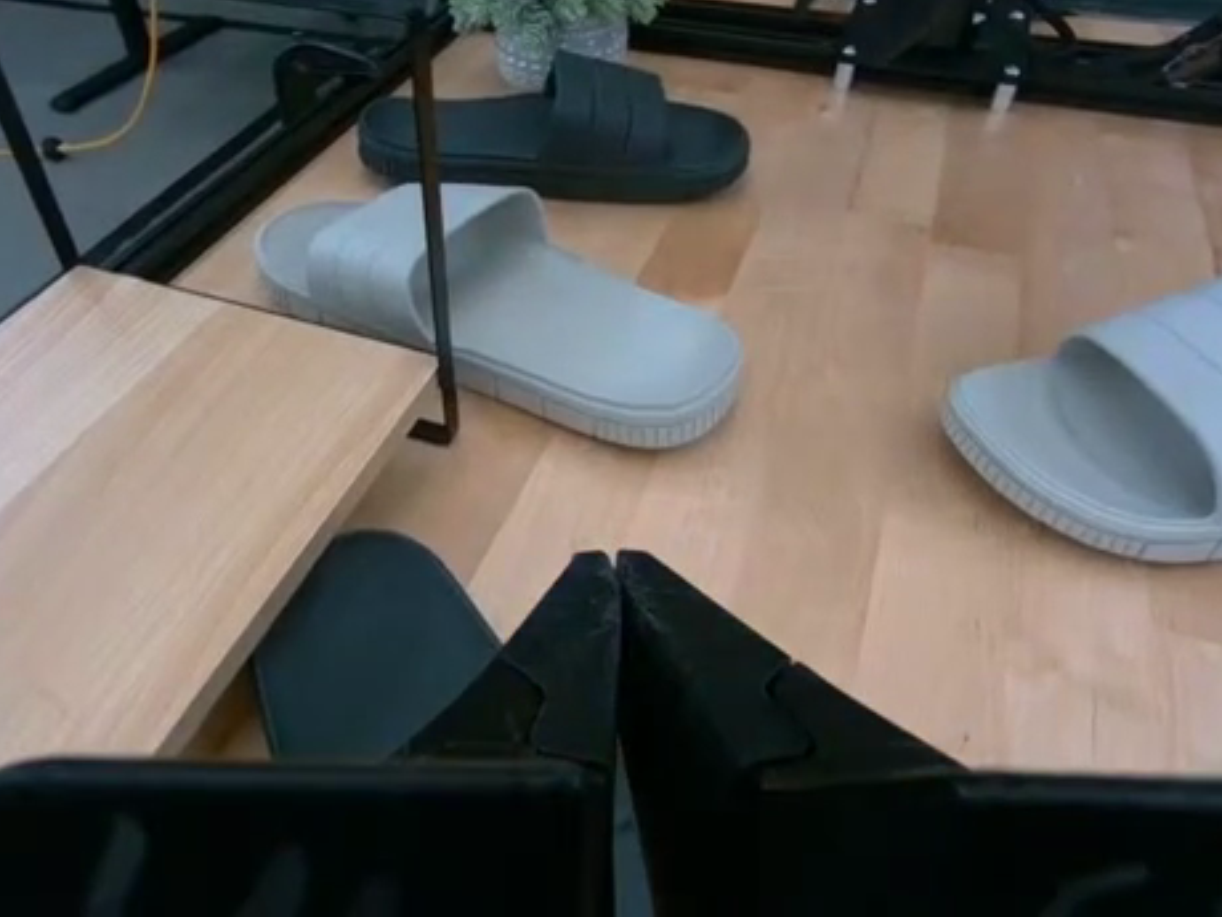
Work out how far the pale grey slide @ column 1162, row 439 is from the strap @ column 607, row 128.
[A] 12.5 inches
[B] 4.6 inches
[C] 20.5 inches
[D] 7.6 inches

A

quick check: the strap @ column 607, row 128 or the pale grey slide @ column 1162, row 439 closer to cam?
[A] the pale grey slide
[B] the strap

A

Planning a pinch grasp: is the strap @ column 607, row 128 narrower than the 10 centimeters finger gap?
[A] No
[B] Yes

B

